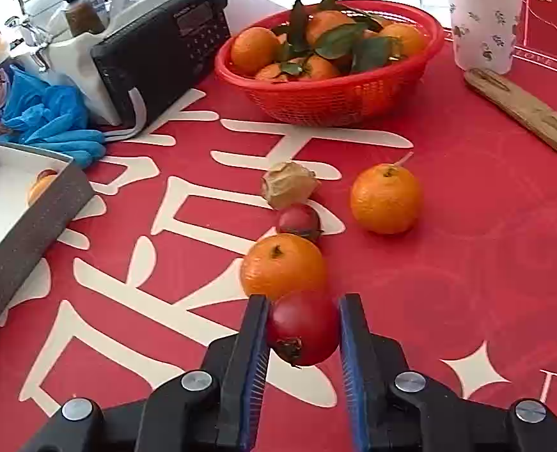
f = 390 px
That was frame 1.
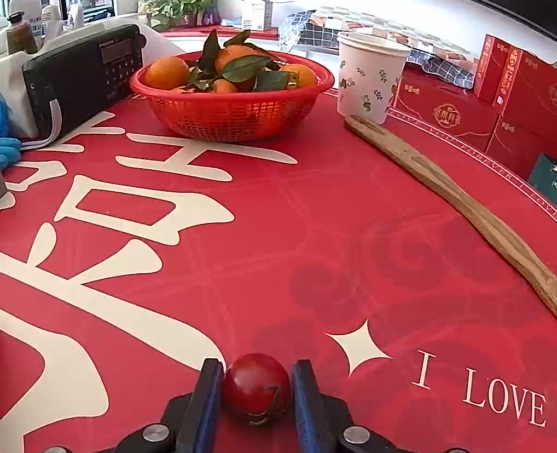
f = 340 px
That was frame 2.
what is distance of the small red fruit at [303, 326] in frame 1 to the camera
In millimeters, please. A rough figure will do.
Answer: 105 millimetres
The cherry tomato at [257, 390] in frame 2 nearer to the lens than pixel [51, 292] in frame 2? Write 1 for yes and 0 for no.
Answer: 1
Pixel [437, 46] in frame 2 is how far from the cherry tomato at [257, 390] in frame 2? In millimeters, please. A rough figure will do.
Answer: 1577 millimetres
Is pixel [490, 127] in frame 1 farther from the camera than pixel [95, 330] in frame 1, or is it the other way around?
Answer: Pixel [490, 127] in frame 1
